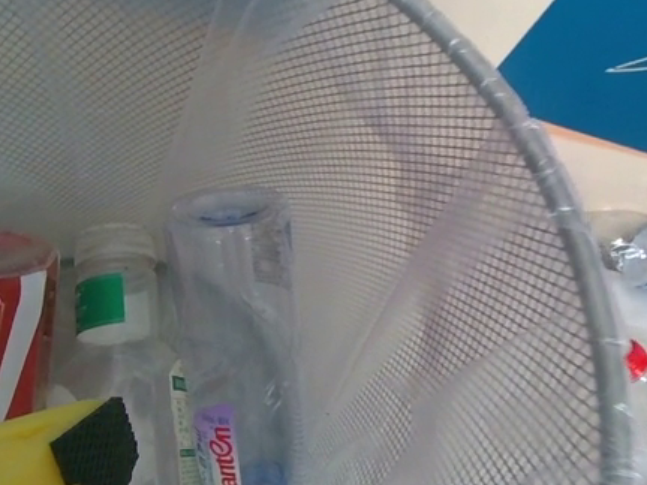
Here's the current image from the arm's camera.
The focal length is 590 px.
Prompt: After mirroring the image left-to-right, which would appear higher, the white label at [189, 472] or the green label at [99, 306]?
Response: the green label

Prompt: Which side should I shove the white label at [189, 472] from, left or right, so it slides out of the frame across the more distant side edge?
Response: left

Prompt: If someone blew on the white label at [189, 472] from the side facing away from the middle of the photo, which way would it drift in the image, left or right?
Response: right

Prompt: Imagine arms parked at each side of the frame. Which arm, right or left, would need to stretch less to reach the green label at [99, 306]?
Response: left

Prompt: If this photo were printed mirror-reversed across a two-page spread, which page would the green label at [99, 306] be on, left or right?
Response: right

